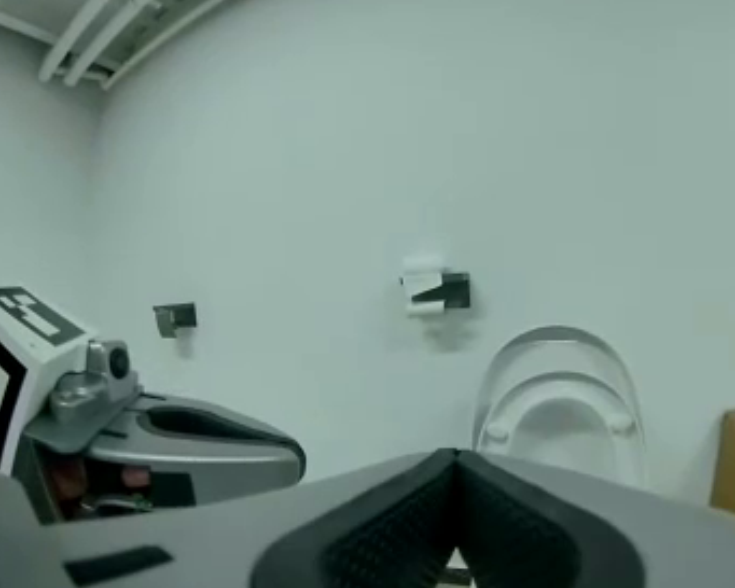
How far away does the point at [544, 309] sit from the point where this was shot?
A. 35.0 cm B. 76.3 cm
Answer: B
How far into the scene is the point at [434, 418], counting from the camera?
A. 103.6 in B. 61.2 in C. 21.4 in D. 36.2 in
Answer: D
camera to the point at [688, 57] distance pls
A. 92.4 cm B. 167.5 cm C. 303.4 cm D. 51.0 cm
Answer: D
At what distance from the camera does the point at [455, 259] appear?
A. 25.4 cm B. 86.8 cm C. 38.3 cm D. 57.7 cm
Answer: B
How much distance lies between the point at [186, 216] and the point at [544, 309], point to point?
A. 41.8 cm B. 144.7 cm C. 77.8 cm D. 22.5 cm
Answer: B
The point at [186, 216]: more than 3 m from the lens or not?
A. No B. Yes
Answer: A
